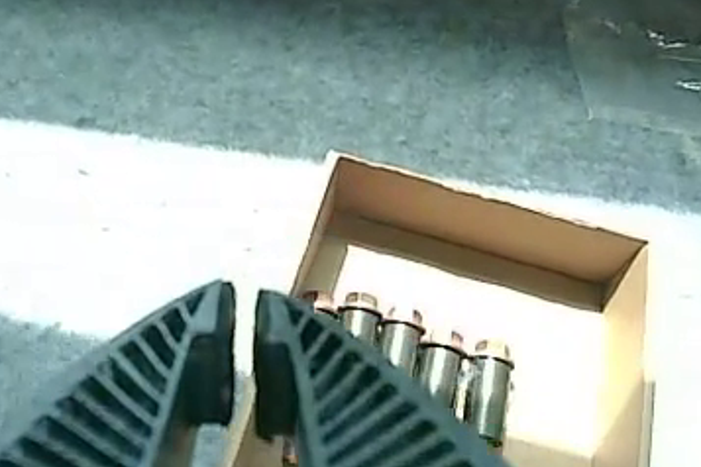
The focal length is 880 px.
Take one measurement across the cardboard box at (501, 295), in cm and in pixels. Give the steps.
Actual size ≈ 16.7 cm
Opposite edges: (340, 155), (651, 426)
Size in the image = √((651 - 340)² + (426 - 155)²) = 413 px
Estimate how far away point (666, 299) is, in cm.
43.0
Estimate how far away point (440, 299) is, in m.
0.417
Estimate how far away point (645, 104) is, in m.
0.497
